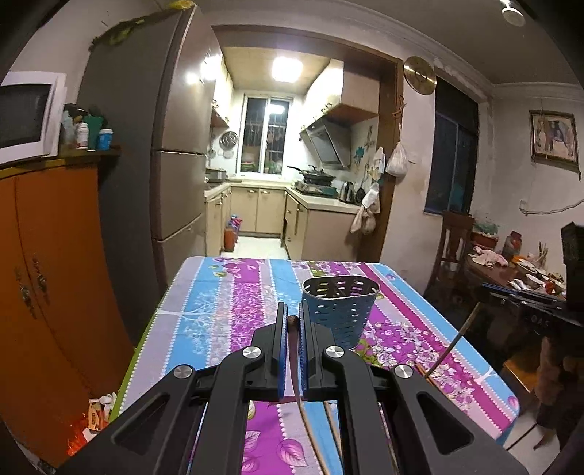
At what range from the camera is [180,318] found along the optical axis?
0.449m

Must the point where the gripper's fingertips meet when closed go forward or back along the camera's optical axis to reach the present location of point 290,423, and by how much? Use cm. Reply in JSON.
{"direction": "forward", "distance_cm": 13.1}

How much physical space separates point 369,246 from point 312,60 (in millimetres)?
2067

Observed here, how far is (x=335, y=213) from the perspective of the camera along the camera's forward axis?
1838mm

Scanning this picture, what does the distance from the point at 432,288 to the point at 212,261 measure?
2.007 m

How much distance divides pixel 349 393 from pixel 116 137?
104.1 cm

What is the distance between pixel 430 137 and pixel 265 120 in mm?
2698

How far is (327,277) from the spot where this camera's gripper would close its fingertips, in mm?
302

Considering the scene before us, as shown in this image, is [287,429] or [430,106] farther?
[430,106]

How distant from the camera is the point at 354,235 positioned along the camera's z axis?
1.941 metres

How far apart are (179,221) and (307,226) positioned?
1.121 meters

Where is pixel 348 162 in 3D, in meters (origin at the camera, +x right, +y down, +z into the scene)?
(0.629, -0.953, 2.299)

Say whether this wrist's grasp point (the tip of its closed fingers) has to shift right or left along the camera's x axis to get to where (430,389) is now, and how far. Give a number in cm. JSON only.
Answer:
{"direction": "right", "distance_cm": 4.6}

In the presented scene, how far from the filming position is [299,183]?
104.59 inches

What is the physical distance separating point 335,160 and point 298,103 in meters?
1.590

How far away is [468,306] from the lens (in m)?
1.712

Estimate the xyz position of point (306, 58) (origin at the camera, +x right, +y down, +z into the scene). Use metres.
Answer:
(0.166, -2.045, 1.771)

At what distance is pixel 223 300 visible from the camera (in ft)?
1.781

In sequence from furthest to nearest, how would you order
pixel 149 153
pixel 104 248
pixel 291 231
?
pixel 291 231 → pixel 104 248 → pixel 149 153

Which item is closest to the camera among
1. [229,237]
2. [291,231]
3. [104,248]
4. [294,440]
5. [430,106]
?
[294,440]

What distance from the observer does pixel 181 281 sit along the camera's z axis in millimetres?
591

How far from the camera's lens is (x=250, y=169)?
353.1 centimetres

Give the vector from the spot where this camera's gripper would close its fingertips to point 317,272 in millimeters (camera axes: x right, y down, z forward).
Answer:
(88, 45, 621)

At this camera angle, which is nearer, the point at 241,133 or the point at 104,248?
the point at 104,248

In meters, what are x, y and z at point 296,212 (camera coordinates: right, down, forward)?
(0.053, -0.367, 2.250)

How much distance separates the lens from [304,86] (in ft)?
8.653

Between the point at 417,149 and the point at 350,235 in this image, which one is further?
the point at 350,235
